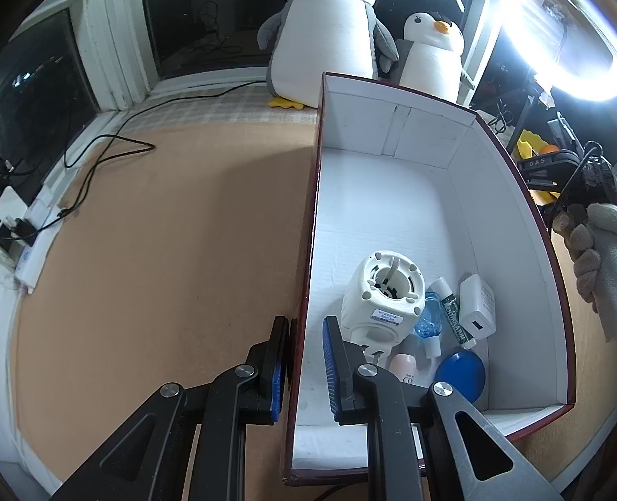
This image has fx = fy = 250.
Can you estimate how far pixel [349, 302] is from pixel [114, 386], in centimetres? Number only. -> 21.8
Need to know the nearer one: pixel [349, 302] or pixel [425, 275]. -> pixel [349, 302]
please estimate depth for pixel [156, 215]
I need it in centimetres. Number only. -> 23.3
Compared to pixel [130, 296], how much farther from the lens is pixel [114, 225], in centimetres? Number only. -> 3.7
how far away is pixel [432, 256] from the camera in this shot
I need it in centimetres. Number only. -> 22.6
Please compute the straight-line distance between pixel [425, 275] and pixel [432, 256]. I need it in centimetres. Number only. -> 2.5
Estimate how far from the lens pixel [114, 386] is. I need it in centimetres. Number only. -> 14.3
